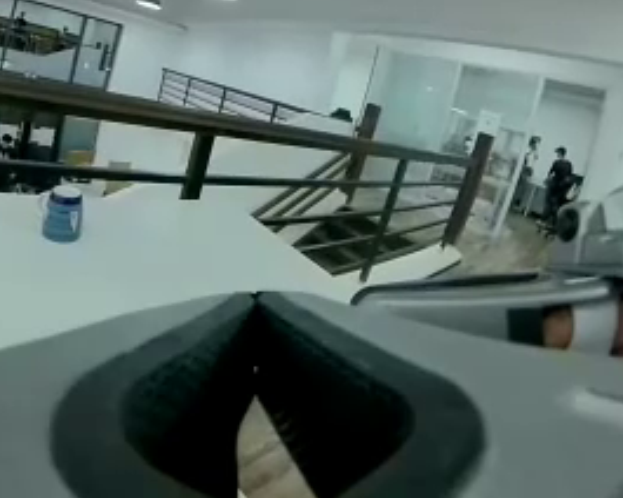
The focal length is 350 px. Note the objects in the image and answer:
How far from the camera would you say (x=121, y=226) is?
78.8 centimetres

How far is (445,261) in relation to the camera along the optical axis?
369.2 centimetres

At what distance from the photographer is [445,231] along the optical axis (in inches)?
156.71

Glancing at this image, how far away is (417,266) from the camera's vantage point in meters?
3.312

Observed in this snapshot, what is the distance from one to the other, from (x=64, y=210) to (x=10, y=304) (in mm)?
231

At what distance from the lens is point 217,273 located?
777mm

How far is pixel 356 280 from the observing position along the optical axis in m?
2.649

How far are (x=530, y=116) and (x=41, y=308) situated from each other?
254.62 inches

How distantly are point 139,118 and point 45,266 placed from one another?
1.805 ft

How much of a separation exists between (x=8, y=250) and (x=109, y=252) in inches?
7.89

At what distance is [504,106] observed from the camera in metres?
5.296

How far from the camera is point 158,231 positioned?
2.760 ft

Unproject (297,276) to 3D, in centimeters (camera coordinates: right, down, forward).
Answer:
(-3.3, 6.6, 88.3)

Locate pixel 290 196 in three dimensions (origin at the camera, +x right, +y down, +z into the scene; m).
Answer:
(-0.246, -0.618, 4.241)

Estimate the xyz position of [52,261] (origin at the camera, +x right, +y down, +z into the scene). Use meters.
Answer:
(-0.470, 0.053, 0.576)

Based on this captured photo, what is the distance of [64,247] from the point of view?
24.68 inches
